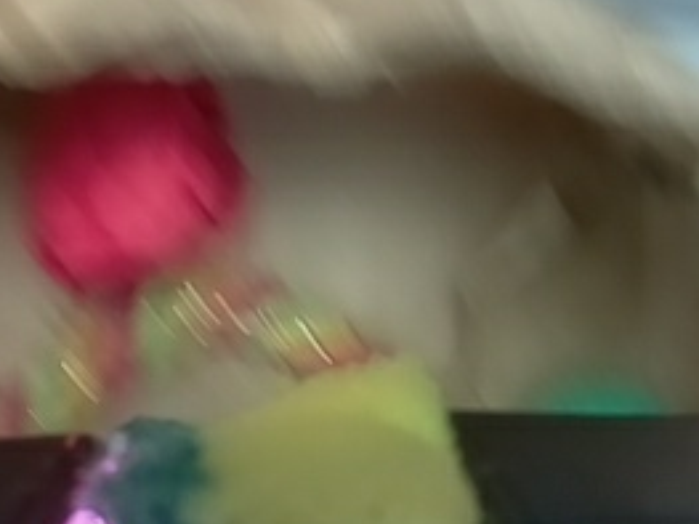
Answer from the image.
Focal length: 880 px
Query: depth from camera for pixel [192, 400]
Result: roughly 21.2 centimetres
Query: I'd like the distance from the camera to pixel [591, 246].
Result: roughly 23.3 centimetres
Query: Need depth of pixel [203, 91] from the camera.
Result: roughly 21.7 centimetres
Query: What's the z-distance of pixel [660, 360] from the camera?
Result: roughly 23.2 centimetres
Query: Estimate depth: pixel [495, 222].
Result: roughly 23.1 centimetres
